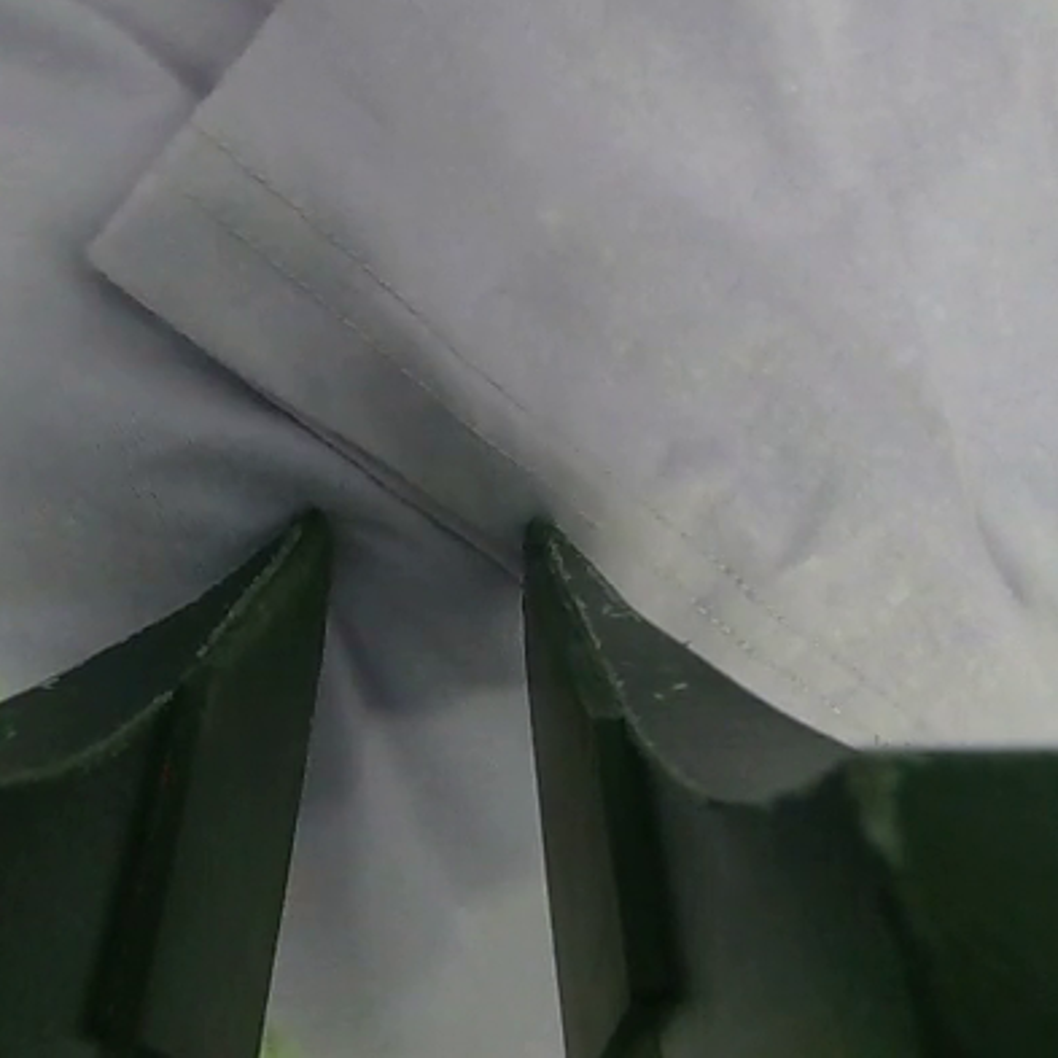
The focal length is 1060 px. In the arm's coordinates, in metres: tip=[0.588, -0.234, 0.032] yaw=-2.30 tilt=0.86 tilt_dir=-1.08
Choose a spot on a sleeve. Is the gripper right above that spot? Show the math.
Sleeve: at (666, 189)
Where the gripper would land: (399, 532)
Offset right in the picture ≈ 0.041 m
Offset up in the picture ≈ 0.053 m
Picture right, in the arm's axes = (cos(yaw), sin(yaw)) = (cos(-2.30), sin(-2.30)) = (-0.666, -0.746)
Picture up, in the arm's axes = (-sin(yaw), cos(yaw)) = (0.746, -0.666)
Move = offset right · picture right + offset up · picture up = 0.041 · (-0.666, -0.746) + 0.053 · (0.746, -0.666) = (0.012, -0.066) m
New position = tip + move = (0.588, -0.234) + (0.012, -0.066) = (0.600, -0.300) m
Length of the move = √(0.012² + (-0.066)²) = 0.067 m
Lined up (within 0.02 m)? 0.067 ≥ 0.02, so no
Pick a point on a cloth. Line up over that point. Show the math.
Cloth: at (187, 154)
Where the gripper would land: (399, 532)
Offset right in the picture ≈ -0.031 m
Offset up in the picture ≈ 0.053 m
Picture right, in the arm's axes = (cos(yaw), sin(yaw)) = (cos(-2.30), sin(-2.30)) = (-0.666, -0.746)
Picture up, in the arm's axes = (-sin(yaw), cos(yaw)) = (0.746, -0.666)
Move = offset right · picture right + offset up · picture up = -0.031 · (-0.666, -0.746) + 0.053 · (0.746, -0.666) = (0.060, -0.012) m
New position = tip + move = (0.588, -0.234) + (0.060, -0.012) = (0.648, -0.246) m
Length of the move = √(0.060² + (-0.012)²) = 0.061 m
Lined up already (within 0.02 m)? 0.061 ≥ 0.02, so no
